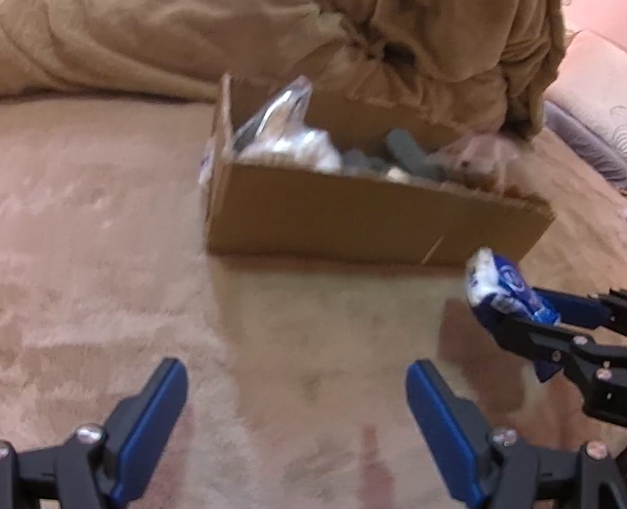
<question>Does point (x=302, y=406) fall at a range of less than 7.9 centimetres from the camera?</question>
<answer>No</answer>
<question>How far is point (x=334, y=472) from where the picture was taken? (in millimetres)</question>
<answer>Looks like 132 millimetres.</answer>
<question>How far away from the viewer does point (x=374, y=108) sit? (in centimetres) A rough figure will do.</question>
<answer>Point (x=374, y=108) sits about 27 centimetres away.</answer>
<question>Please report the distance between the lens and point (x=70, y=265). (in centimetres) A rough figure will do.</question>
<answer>About 16 centimetres from the camera.</answer>
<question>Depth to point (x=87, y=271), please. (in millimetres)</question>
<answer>Estimated at 161 millimetres.</answer>
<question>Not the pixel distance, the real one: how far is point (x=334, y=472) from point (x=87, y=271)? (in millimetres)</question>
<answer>About 161 millimetres apart.</answer>
